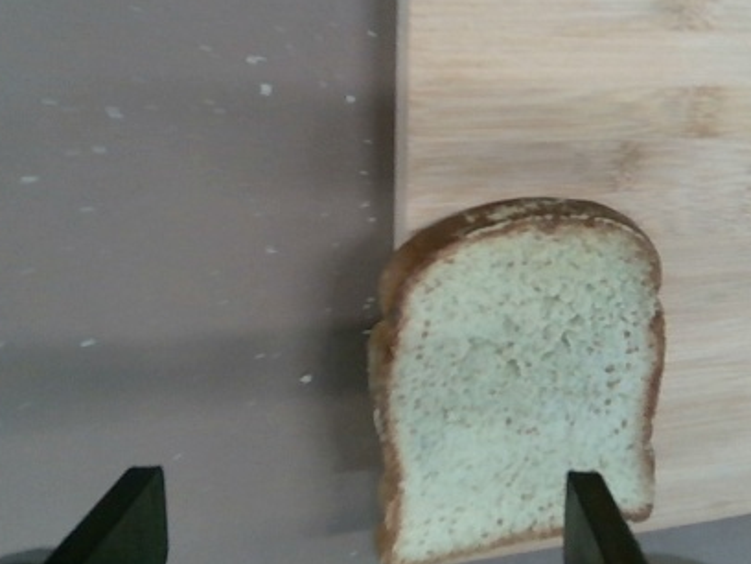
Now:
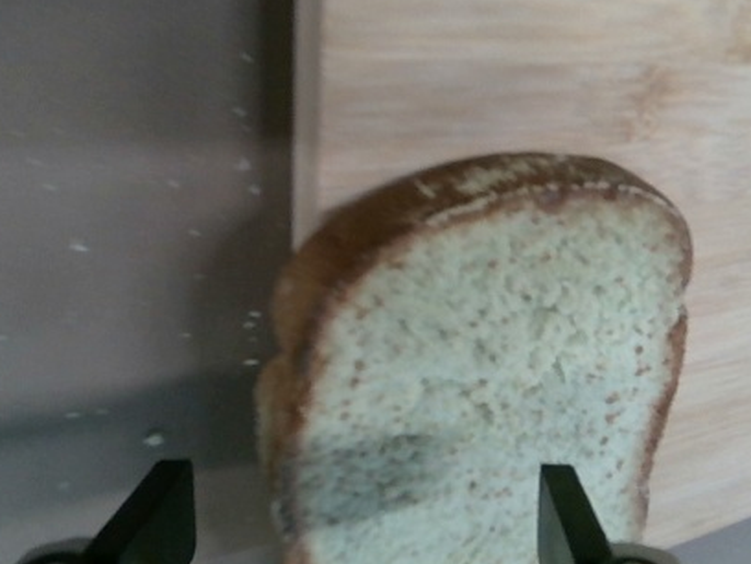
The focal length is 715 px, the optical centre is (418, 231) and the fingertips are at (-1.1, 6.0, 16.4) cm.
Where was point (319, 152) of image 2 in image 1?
[406, 196]
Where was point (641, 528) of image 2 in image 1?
[651, 481]
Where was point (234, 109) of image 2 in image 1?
[360, 171]
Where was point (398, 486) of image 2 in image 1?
[456, 411]
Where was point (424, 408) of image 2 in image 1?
[471, 358]
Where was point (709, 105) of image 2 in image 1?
[676, 167]
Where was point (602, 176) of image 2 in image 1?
[585, 211]
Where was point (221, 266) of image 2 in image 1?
[351, 266]
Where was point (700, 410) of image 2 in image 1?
[705, 400]
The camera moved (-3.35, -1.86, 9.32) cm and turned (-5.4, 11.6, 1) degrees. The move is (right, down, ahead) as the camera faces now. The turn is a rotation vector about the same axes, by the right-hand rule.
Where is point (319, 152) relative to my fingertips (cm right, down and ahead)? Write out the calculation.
In image 1: (406, 196)
Lens distortion: small
Without the rotation = (406, 196) rotated by (5.4, -11.6, -1) degrees = (257, 128)
Parallax in x = 257 - 319 = -62 px
Pixels from centre = 257 - 418 = -161 px
Depth = (focal length × move right - pixels from centre × move ahead) / parallax = (715 × (-3.35) - (-161) × 9.32) / (-62) = (-2395.25 - (-1500.52)) / (-62) = -894.73 / (-62) = 14.4 cm
Right of the camera = (x - centre x) × depth / focal length = (319 - 418) × 14.4 / 715 = -2.0 cm
Down from the camera = (y - centre y) × depth / focal length = (152 - 231) × 14.4 / 715 = -1.6 cm
From the fingertips = (right, down, depth) - fingertips = (-2.0, -1.6, 14.4) - (-1.1, 6.0, 16.4) = (-0.9, -7.6, -2.0) cm
Between the fingers? no
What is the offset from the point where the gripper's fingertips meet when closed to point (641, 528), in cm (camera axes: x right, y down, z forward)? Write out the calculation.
In image 1: (651, 481)
Lens distortion: small
Without the rotation = (651, 481) rotated by (5.4, -11.6, -1) degrees = (498, 396)
Parallax in x = 498 - 641 = -143 px
Pixels from centre = 498 - 418 = 80 px
Depth = (focal length × move right - pixels from centre × move ahead) / parallax = (715 × (-3.35) - 80 × 9.32) / (-143) = (-2395.25 - 745.6) / (-143) = -3140.85 / (-143) = 22.0 cm
Right of the camera = (x - centre x) × depth / focal length = (641 - 418) × 22.0 / 715 = 6.9 cm
Down from the camera = (y - centre y) × depth / focal length = (528 - 231) × 22.0 / 715 = 9.1 cm
From the fingertips = (right, down, depth) - fingertips = (6.9, 9.1, 22.0) - (-1.1, 6.0, 16.4) = (8.0, 3.1, 5.6) cm
Between the fingers? no
